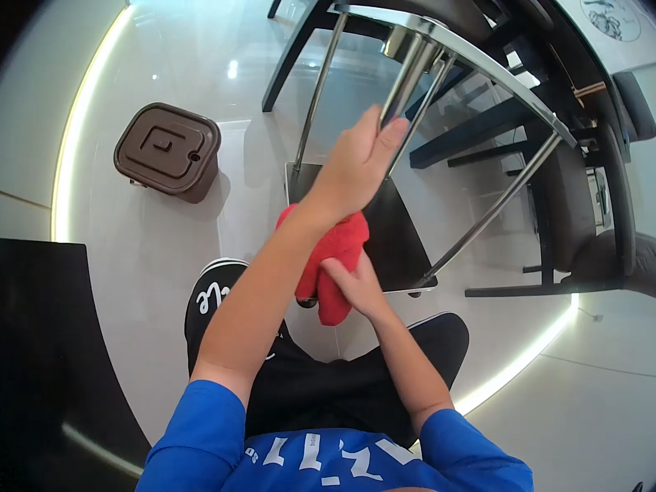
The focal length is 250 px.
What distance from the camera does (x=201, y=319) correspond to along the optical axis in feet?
1.02

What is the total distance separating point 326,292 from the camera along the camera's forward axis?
37.2 centimetres

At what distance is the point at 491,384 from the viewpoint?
0.96 m

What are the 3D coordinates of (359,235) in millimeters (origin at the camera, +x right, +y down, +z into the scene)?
(41, -14, 331)

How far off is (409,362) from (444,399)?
0.11 metres

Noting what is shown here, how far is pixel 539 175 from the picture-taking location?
1.826 feet

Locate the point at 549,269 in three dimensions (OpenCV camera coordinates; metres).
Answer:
(0.675, 0.071, 0.547)

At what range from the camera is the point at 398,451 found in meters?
0.25

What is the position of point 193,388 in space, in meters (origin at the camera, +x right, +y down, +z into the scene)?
(-0.151, 0.153, 0.214)

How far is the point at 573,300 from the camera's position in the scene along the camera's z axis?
65.24 inches

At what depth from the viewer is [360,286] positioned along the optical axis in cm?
34.0

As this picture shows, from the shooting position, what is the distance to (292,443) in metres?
0.25

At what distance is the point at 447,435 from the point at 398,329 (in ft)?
0.59

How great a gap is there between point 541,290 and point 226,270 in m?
0.89

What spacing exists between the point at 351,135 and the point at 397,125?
45 millimetres

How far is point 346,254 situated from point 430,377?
250 mm

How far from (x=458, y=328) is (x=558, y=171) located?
1.959 ft

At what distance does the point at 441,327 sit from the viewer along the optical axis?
50.0 centimetres
